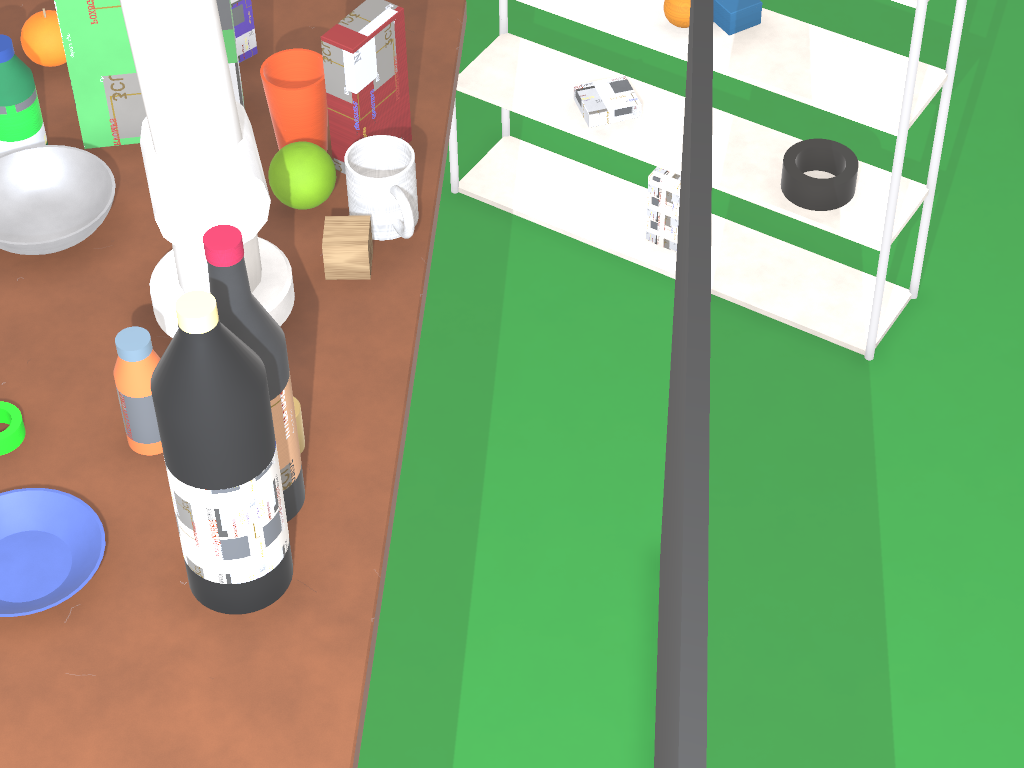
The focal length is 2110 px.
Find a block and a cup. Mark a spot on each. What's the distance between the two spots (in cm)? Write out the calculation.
Block: at (347, 247), depth ≈ 199.6 cm
Cup: at (296, 96), depth ≈ 206.4 cm
Difference in the image plane ≈ 16.2 cm
Depth difference = 206.4 - 199.6 = 6.8 cm
Straight-line distance = sqrt(difference in the image plane^2 + depth difference^2) = sqrt(16.2^2 + 6.8^2) = 17.6 cm
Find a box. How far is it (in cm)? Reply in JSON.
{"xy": [366, 77], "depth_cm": 204.8}
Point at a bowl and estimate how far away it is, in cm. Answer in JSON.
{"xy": [51, 198], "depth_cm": 210.9}
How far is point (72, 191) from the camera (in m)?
2.108
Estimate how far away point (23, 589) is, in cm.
176.0
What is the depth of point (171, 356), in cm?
157.5
